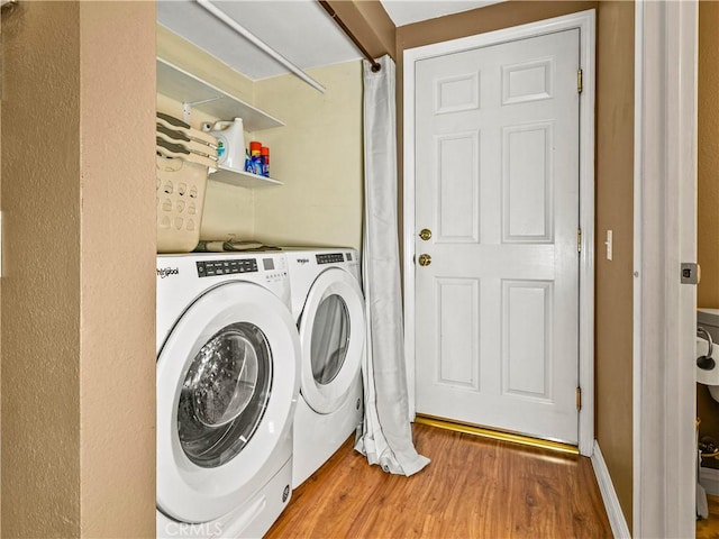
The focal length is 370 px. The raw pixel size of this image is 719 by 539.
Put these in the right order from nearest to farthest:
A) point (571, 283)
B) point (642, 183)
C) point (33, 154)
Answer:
point (33, 154) → point (642, 183) → point (571, 283)

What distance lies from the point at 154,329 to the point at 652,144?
1.35 meters

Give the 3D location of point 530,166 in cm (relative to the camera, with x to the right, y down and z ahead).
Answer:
(87, -52, 189)

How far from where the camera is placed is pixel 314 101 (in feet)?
7.38

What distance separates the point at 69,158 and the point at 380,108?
61.1 inches

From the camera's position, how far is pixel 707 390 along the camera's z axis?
5.23 ft

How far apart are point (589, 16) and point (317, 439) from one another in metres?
2.32

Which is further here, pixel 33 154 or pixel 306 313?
pixel 306 313

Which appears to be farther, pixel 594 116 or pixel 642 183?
pixel 594 116

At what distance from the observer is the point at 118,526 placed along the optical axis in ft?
2.48

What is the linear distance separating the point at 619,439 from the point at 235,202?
222 cm

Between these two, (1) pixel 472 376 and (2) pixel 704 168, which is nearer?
(2) pixel 704 168

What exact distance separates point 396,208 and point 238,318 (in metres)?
1.09

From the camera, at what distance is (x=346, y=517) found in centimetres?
140

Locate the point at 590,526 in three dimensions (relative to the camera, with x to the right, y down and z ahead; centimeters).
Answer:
(84, 93, 135)

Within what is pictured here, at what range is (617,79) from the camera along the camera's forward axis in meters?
1.34

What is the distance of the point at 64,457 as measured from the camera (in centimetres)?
70

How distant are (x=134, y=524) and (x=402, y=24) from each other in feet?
7.96

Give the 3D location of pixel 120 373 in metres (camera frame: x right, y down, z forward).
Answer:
(-0.48, 0.21, 0.76)

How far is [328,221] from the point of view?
7.27ft

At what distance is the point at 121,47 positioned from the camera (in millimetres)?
748

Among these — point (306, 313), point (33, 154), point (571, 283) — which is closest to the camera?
point (33, 154)

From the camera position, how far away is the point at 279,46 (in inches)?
82.1
